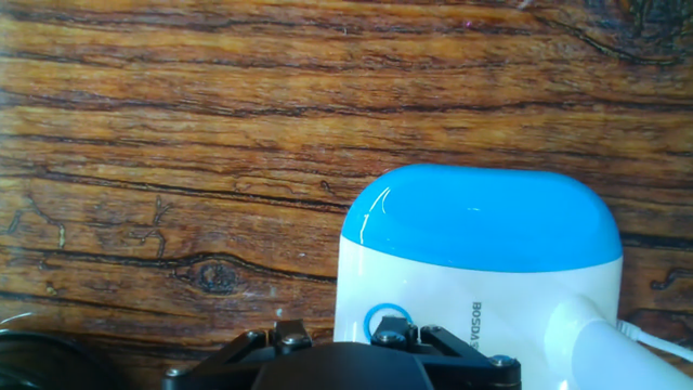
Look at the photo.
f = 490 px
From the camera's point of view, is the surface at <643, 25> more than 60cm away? No.
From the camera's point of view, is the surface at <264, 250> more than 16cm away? Yes.
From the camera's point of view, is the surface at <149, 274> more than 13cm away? Yes.
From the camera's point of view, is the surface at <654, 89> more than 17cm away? Yes.
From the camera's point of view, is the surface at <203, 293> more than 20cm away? Yes.
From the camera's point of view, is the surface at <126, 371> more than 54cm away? No.
